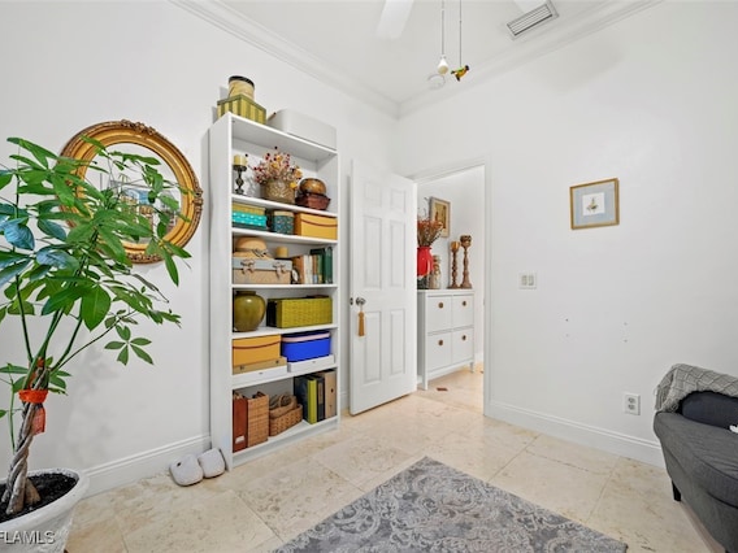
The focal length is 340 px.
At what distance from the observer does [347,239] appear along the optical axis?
299 centimetres

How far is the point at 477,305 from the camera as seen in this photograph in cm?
440

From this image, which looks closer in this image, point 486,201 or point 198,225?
point 198,225

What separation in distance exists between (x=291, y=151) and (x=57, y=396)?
6.60 feet

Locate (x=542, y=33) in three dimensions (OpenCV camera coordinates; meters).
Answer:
(1.22, -1.71, 2.37)

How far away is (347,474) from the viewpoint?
77.1 inches

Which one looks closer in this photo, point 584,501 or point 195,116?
point 584,501

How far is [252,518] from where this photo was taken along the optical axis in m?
1.61

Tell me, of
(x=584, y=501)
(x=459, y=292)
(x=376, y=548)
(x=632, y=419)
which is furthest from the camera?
(x=459, y=292)

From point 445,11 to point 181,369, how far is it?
2.80 m

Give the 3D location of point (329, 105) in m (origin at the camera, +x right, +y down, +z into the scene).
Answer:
(-0.33, -1.45, 2.94)

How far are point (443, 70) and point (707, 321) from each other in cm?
198

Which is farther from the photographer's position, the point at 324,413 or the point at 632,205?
the point at 324,413

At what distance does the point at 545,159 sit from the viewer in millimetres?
2449

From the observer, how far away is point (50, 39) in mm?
1765

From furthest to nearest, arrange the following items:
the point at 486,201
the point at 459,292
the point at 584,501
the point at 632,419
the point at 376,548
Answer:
the point at 459,292
the point at 486,201
the point at 632,419
the point at 584,501
the point at 376,548

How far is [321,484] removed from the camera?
6.12 ft

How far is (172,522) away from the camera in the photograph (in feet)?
5.25

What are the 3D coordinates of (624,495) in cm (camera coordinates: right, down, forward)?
(130, 112, 171)

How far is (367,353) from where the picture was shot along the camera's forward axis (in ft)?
9.54

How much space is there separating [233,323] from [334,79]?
7.06 ft

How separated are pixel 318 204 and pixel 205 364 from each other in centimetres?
133

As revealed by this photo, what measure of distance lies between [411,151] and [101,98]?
7.73 ft
